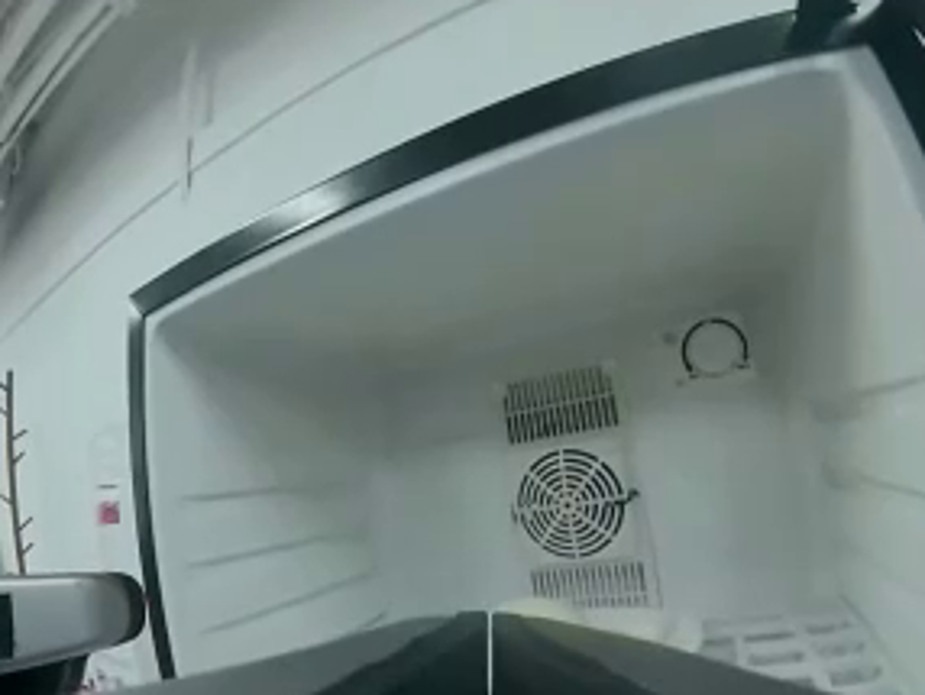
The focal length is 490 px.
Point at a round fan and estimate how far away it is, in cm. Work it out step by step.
Location: (577, 499)
Edge pixels: (534, 466), (609, 541)
Span in pixels = sqrt((609 - 534)^2 + (541 - 466)^2) = 106 px
Physical span ≈ 7.8 cm
Depth = focal length * physical span / span in pixels = 490 * 7.8 / 106 = 36.1 cm
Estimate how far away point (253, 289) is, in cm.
23.8
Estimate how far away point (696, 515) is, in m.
0.318
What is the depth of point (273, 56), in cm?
124.8
